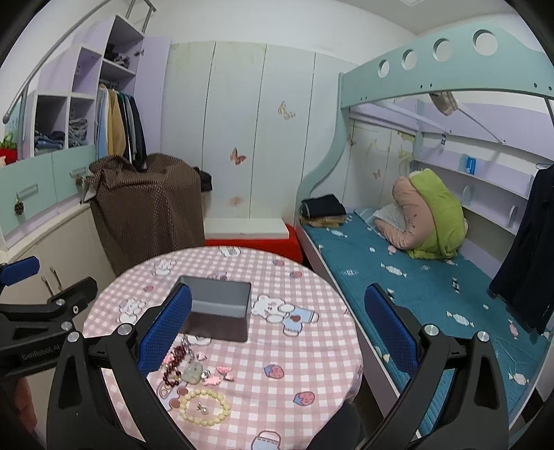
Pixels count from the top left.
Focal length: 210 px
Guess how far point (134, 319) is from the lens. 32.5 centimeters
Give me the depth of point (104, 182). 79.2 centimeters
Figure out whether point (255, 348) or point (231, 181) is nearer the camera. Point (255, 348)
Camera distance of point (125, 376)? 4.1 centimeters
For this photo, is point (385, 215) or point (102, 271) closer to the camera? Point (102, 271)
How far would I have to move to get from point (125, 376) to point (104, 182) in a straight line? 113.3 centimeters
